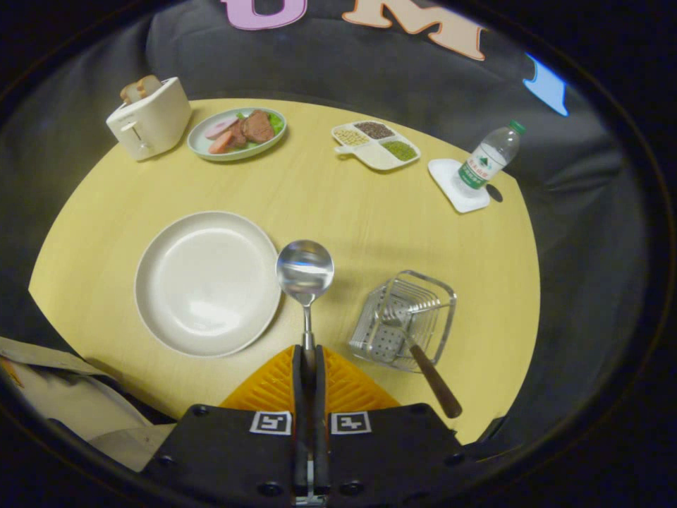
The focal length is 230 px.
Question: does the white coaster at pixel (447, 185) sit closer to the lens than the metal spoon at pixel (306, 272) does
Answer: no

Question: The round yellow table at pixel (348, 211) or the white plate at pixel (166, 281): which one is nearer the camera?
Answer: the white plate

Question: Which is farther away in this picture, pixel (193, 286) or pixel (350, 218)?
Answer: pixel (350, 218)

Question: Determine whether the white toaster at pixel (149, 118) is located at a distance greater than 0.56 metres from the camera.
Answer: no

